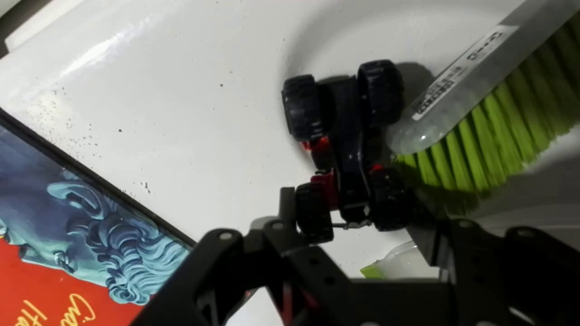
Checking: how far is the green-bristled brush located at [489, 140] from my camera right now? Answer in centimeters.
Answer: It's about 15.7 centimeters away.
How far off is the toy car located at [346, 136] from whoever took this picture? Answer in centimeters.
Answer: Maybe 16.3 centimeters.
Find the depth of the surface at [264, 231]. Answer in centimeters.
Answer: Somewhere near 12.1 centimeters.
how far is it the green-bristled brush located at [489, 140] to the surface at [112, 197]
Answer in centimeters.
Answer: It comes to 21.1 centimeters.
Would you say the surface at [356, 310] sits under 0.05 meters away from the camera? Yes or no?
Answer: no
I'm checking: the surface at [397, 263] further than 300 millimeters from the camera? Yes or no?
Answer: no
